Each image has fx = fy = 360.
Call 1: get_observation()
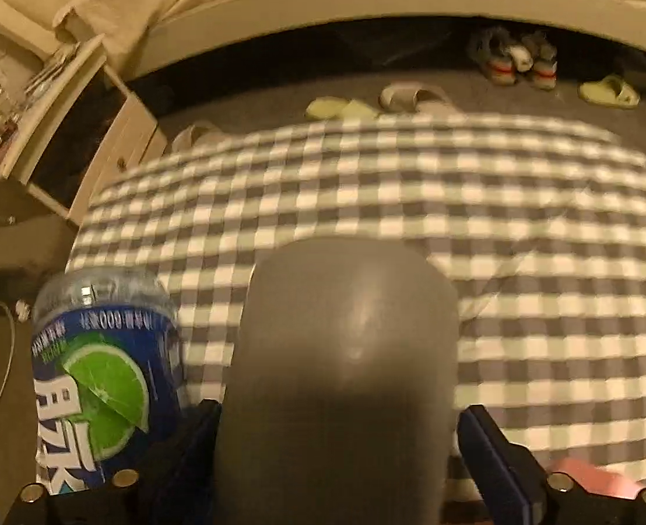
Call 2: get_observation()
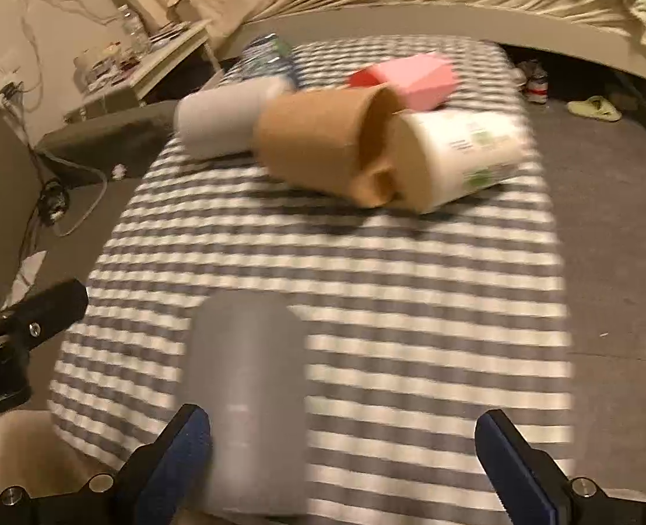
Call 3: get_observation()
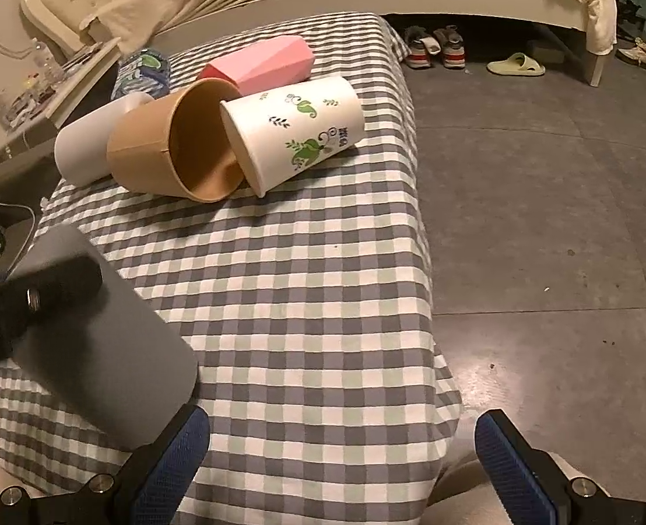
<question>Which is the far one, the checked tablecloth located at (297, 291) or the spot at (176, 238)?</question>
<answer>the spot at (176, 238)</answer>
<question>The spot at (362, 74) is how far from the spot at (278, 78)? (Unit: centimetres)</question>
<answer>8.2cm</answer>
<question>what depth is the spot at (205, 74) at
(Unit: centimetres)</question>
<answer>26.1cm</answer>
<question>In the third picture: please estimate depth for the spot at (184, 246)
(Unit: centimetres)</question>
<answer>24.2cm</answer>
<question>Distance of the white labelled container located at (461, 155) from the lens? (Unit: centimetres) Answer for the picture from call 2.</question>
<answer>20.2cm</answer>
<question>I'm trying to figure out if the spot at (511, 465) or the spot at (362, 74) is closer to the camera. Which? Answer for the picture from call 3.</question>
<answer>the spot at (511, 465)</answer>
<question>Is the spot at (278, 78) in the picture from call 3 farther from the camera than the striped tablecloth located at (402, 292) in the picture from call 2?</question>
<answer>yes</answer>
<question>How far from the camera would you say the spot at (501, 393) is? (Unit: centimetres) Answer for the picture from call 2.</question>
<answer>16.8cm</answer>
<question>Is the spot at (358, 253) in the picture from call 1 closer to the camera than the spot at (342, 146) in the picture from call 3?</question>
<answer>yes</answer>
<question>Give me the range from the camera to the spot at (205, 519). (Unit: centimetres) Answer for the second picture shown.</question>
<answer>17.6cm</answer>
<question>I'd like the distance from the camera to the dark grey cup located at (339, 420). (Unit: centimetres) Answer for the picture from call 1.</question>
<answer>7.6cm</answer>
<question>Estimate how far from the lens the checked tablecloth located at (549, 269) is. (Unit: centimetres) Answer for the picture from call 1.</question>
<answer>13.5cm</answer>
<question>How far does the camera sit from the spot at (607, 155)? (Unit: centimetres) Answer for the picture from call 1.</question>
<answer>15.3cm</answer>
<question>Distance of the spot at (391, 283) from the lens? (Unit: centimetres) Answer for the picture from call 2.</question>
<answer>22.3cm</answer>
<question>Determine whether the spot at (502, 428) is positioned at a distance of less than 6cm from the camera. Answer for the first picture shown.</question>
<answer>no</answer>
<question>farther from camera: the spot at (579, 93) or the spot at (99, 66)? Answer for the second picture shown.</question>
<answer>the spot at (579, 93)</answer>
